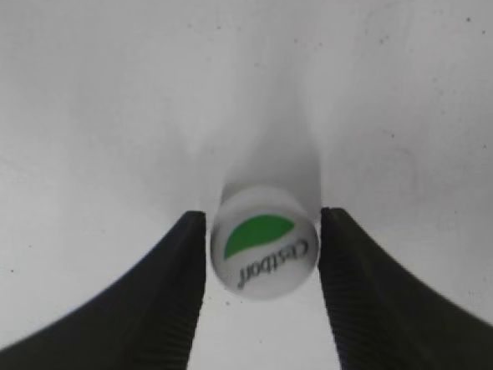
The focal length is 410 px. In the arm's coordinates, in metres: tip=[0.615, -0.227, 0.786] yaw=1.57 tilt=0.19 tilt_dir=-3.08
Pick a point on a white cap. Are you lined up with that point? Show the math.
White cap: pixel (265, 254)
Where the gripper would land: (265, 240)
Error right in the image ≈ 0.000 m
Error up in the image ≈ 0.001 m
Image right, in the arm's axes = (cos(yaw), sin(yaw)) = (cos(1.57), sin(1.57)) = (0.001, 1.000)
Image up, in the arm's axes = (-sin(yaw), cos(yaw)) = (-1.000, 0.001)
Move = error right · image right + error up · image up = 0.000 · (0.001, 1.000) + 0.001 · (-1.000, 0.001) = (-0.001, 0.000) m
New position = tip + move = (0.615, -0.227) + (-0.001, 0.000) = (0.614, -0.227) m
Distance to move = √((-0.001)² + 0.000²) = 0.001 m
Lined up (within 0.02 m)? 0.001 < 0.02, so yes
